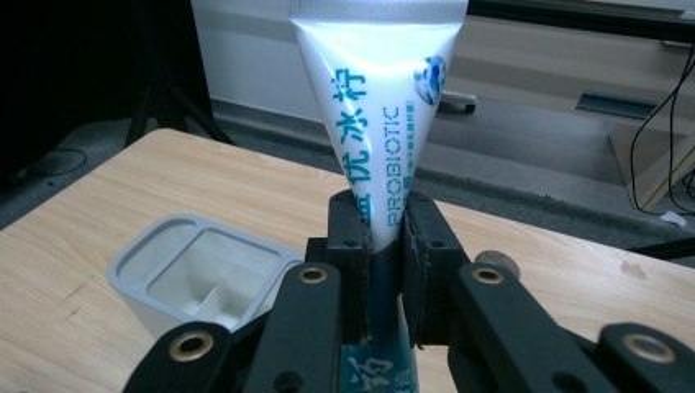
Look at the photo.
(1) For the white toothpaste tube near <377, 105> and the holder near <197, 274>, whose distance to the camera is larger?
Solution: Probably the holder.
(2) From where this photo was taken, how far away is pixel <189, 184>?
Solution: 48.6 cm from the camera.
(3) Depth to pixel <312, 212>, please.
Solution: 45.4 cm, roughly.
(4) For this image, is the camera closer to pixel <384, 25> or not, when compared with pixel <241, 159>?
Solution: yes
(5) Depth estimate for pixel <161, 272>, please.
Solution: Roughly 24.9 cm.
